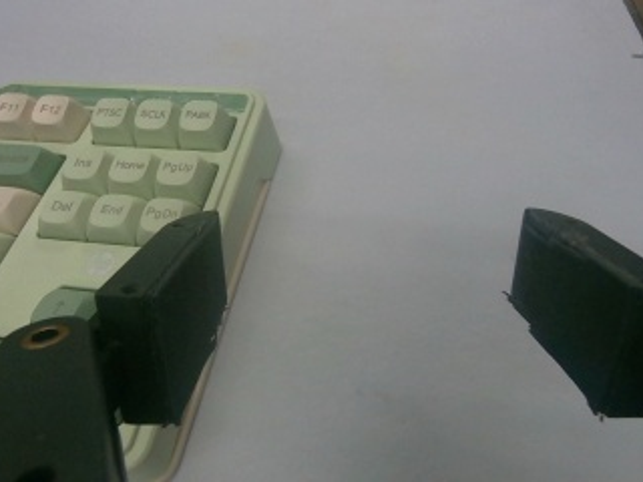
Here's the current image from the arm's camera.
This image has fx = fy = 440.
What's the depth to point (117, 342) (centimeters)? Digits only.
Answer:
7.1
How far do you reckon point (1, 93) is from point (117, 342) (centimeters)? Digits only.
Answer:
19.7
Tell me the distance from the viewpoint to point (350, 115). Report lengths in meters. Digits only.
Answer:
0.227
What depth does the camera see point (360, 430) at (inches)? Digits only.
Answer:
5.3
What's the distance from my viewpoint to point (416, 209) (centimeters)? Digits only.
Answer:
18.6
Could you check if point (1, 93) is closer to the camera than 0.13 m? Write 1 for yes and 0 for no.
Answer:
0
